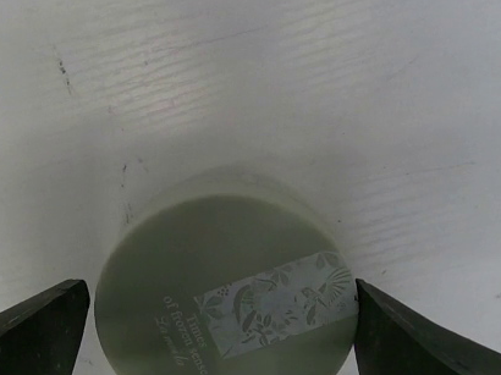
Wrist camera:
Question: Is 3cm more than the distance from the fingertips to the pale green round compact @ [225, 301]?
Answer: yep

